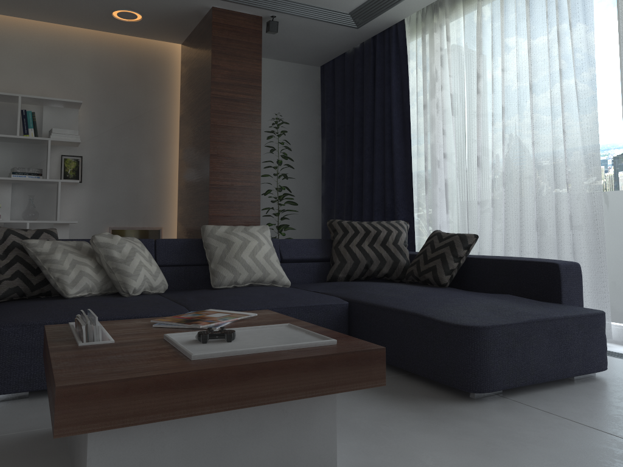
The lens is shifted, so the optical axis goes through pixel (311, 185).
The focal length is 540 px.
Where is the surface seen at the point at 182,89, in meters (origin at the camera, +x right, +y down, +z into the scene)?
(-1.29, -0.95, 5.35)

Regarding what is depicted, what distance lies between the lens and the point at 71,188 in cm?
499

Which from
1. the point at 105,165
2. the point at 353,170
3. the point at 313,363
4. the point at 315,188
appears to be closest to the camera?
the point at 313,363

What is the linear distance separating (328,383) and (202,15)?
406 centimetres

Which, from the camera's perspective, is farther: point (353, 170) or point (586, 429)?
point (353, 170)

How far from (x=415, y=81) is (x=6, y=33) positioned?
3700 millimetres

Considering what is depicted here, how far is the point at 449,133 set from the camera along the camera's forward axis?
4372 mm

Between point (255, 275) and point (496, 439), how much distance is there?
1771mm

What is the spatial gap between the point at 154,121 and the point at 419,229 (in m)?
2.81

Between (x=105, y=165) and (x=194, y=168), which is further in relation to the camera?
(x=105, y=165)

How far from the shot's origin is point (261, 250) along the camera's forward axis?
3.29 metres

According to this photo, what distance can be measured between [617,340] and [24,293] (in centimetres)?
327

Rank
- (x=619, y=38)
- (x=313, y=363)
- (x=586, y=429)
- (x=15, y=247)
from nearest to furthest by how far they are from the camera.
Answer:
1. (x=313, y=363)
2. (x=586, y=429)
3. (x=15, y=247)
4. (x=619, y=38)

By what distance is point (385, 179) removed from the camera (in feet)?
16.4

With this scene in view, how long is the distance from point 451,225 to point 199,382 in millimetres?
3369

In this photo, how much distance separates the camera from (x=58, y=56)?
16.5 ft

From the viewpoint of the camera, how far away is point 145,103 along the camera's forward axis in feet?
17.6

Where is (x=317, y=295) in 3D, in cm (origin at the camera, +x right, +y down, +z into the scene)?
(3, 59, 289)

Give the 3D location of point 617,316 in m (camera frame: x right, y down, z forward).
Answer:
(1.81, 0.78, 3.18)

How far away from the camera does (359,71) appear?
5462 millimetres

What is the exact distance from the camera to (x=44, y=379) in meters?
2.09

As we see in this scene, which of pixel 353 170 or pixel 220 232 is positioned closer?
pixel 220 232

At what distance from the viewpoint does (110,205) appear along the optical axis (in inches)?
202
